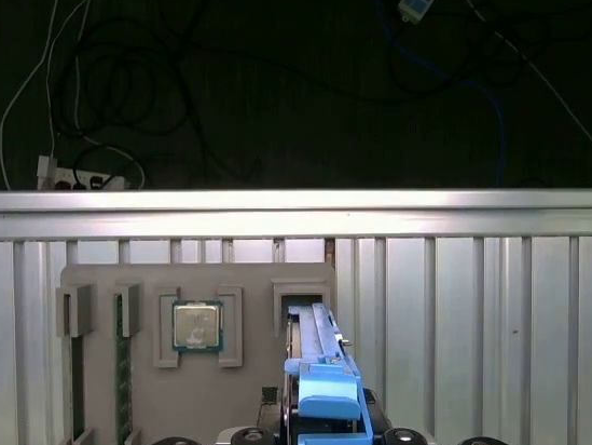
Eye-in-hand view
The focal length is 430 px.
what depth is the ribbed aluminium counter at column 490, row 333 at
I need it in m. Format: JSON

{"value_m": 0.338}

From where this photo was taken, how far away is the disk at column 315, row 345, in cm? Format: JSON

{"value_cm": 17.7}

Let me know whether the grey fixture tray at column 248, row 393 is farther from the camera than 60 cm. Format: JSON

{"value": false}

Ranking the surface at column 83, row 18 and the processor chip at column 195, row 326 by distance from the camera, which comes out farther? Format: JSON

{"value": "surface at column 83, row 18"}

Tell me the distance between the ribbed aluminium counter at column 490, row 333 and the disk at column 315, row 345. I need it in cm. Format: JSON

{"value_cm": 22.2}

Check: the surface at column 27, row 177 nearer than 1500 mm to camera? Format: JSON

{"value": true}

